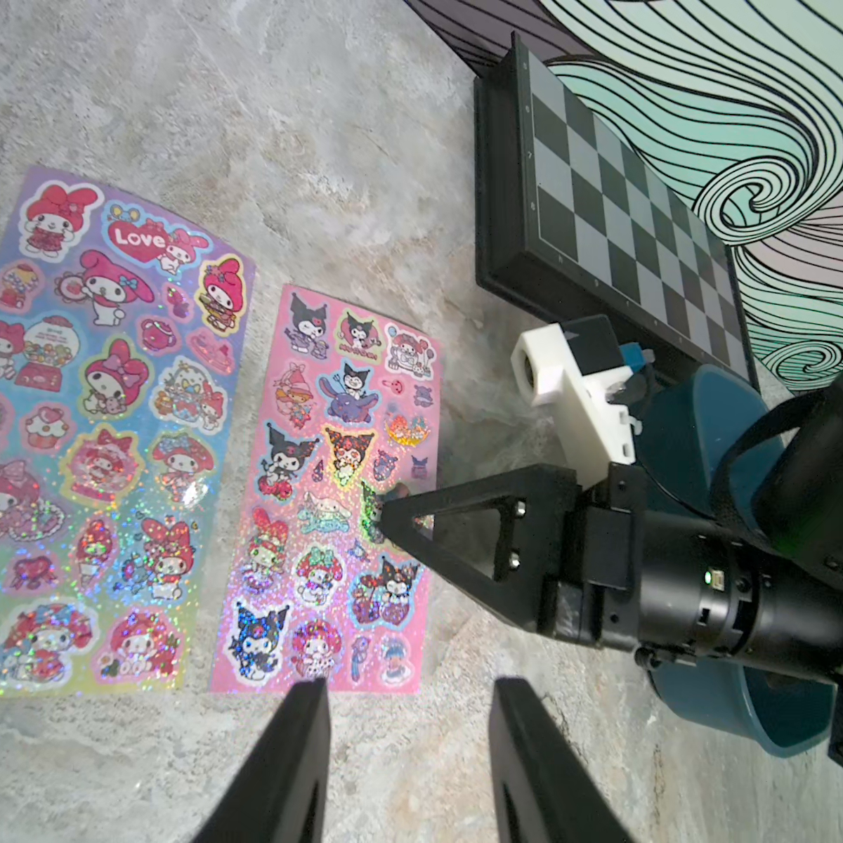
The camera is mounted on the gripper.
remaining fingertip advance to the chessboard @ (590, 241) (cm)? Reply in plain English. -> Along the gripper's pointing direction, the chessboard lies ahead of the fingertips by 30.4 cm.
In the image, to point at the chessboard, up or down for the end effector? Reply in plain English. -> To face the chessboard head-on, the arm should shift in its camera frame up.
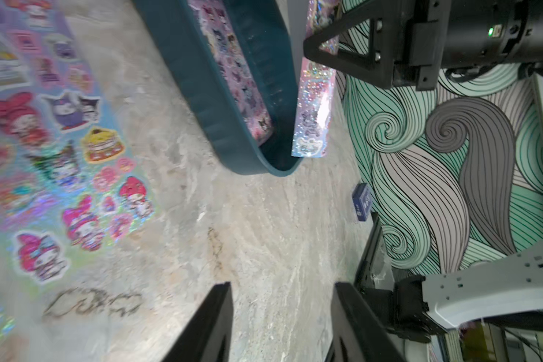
remaining fingertip advance to the purple sticker sheet @ (208, 7) (cm)? Reply in plain English. -> Along the gripper's pointing direction, the purple sticker sheet @ (208, 7) lies ahead of the fingertips by 27.9 cm.
In the image, to point at the purple sticker sheet @ (208, 7), up or down for the end effector? Reply in plain English. -> To face the purple sticker sheet @ (208, 7) head-on, the arm should shift in its camera frame up.
